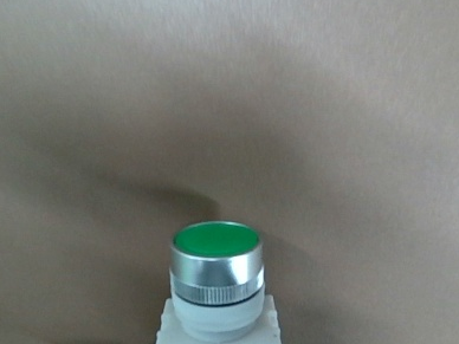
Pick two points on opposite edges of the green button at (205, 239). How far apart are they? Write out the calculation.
True size ≈ 2.4 cm
Endpoints: (174, 239), (258, 239)
Apparent size = 258 - 174 = 84 px
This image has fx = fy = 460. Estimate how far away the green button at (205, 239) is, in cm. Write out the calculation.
Depth = focal length · true size / apparent size = 460 · 2.4 / 84 = 13.1 cm
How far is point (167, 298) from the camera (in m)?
0.155
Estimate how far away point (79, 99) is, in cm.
13.2
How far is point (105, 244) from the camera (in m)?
0.147
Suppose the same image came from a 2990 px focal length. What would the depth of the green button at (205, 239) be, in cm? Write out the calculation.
Depth = focal length · true size / apparent size = 2990 · 2.4 / 84 = 85.4 cm
